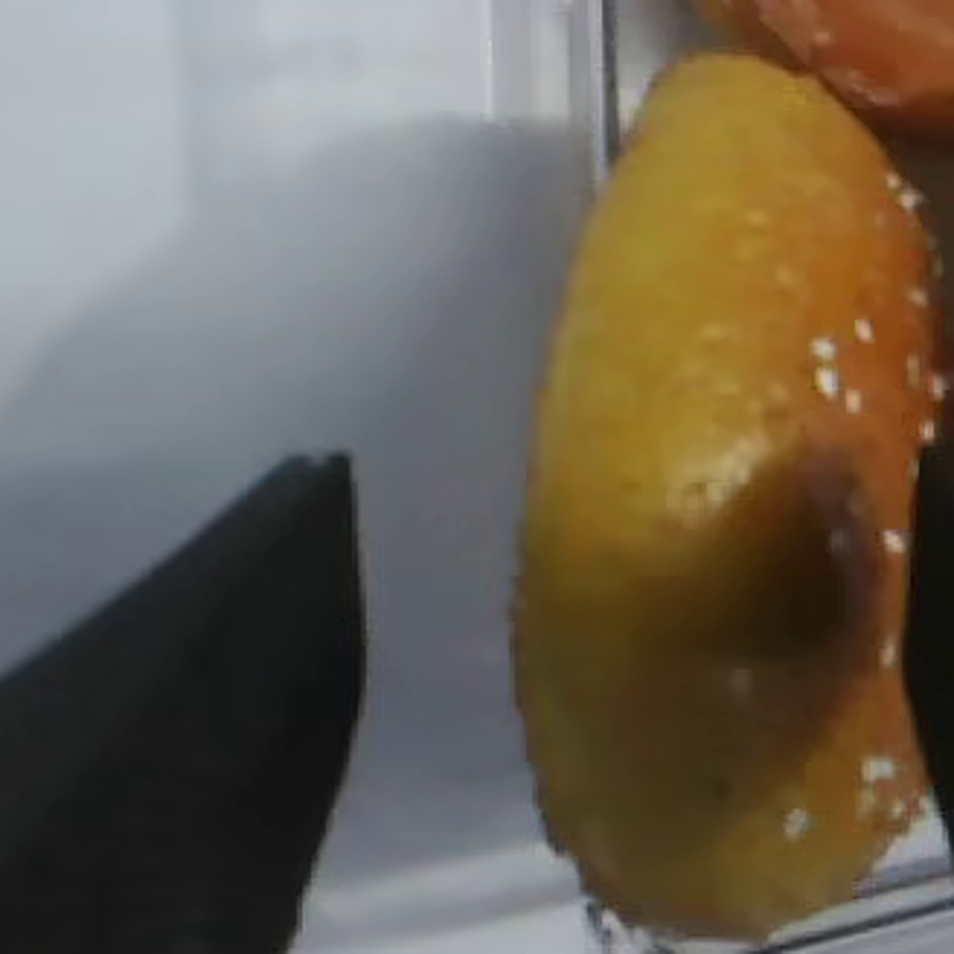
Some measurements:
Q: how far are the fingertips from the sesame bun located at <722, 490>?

0.5 in

